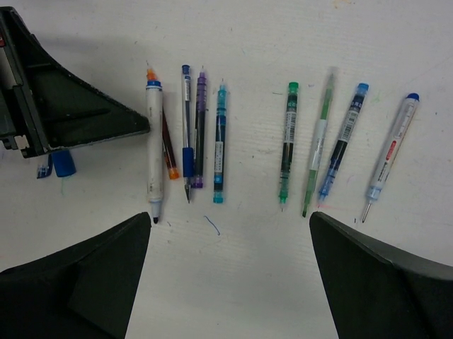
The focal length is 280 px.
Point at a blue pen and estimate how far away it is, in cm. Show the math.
Pixel: (351, 118)
Edge pixels: (320, 202), (363, 83)
Size in the image = sqrt((363 - 320)^2 + (202 - 83)^2) = 127 px
True size ≈ 11.7 cm
Depth = focal length * true size / size in the image = 280 * 11.7 / 127 = 25.8 cm
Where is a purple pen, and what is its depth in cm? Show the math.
Pixel: (199, 159)
Edge pixels: (197, 188), (202, 69)
Size in the image = sqrt((202 - 197)^2 + (188 - 69)^2) = 119 px
True size ≈ 12.1 cm
Depth = focal length * true size / size in the image = 280 * 12.1 / 119 = 28.5 cm
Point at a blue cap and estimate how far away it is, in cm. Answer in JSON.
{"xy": [413, 95], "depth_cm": 24.9}
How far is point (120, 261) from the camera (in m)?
0.109
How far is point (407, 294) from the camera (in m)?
0.068
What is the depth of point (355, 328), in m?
0.096
